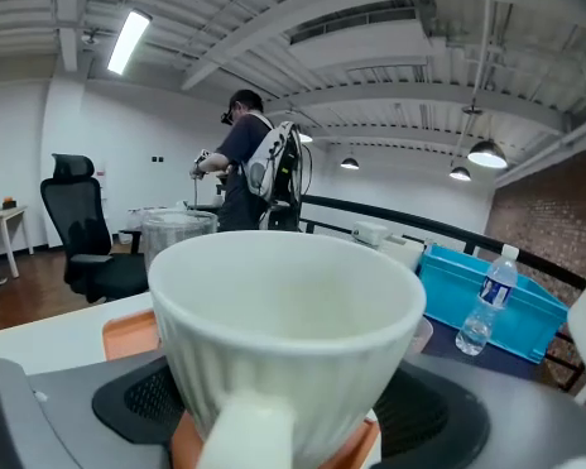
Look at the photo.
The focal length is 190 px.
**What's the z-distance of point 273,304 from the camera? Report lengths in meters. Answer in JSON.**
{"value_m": 0.097}

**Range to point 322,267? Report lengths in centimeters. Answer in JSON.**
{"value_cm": 9.5}

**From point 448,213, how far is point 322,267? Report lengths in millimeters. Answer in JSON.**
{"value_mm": 5838}

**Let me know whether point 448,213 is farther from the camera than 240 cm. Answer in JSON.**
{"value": true}

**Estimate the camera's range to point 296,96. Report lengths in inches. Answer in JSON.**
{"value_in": 141.5}

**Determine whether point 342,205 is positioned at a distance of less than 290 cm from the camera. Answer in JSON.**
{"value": true}

